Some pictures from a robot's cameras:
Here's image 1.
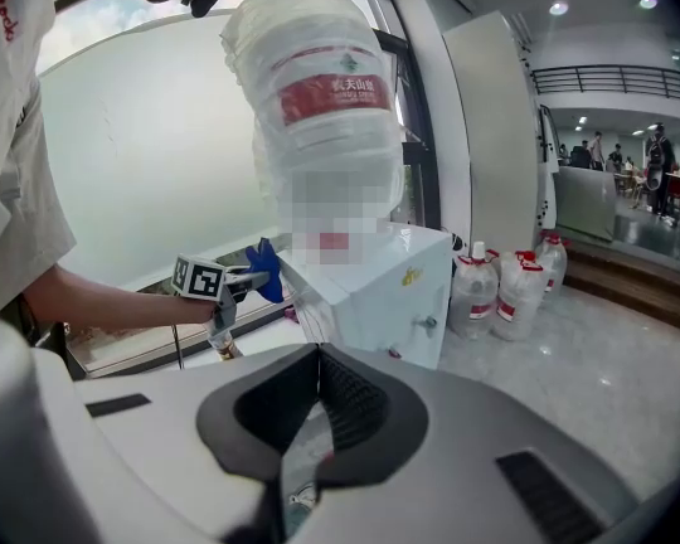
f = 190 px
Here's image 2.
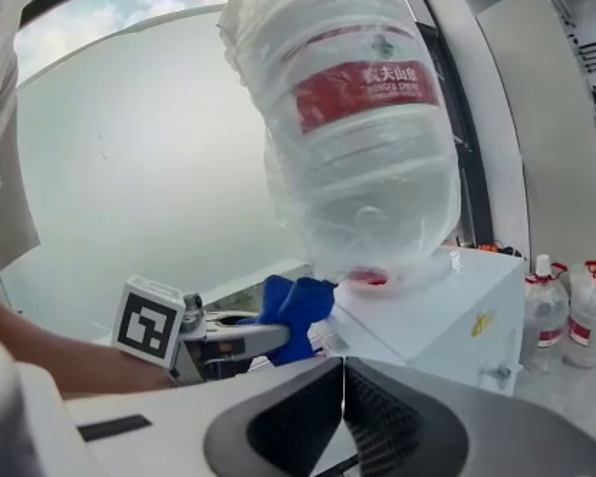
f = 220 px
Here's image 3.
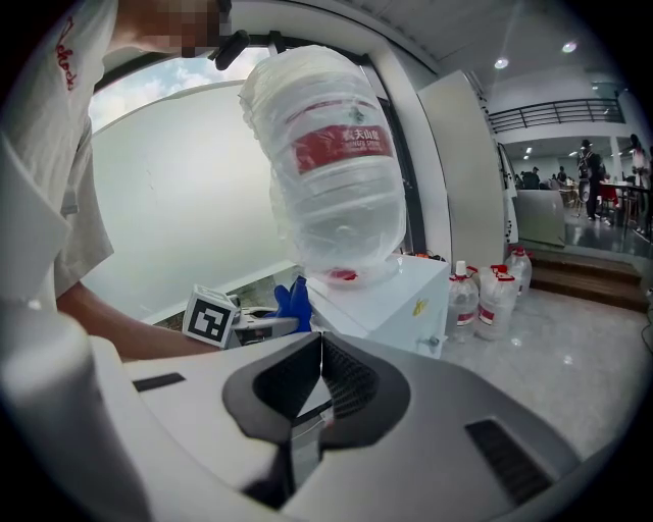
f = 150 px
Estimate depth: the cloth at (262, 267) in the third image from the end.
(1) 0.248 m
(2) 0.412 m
2
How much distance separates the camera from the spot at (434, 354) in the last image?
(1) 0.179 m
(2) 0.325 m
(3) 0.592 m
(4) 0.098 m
2
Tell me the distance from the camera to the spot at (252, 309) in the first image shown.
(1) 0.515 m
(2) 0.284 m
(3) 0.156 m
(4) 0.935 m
4
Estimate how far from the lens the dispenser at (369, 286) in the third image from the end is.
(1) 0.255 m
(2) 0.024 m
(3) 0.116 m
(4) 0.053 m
1
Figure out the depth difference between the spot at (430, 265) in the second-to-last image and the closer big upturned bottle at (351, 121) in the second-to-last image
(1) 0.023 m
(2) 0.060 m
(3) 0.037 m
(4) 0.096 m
2
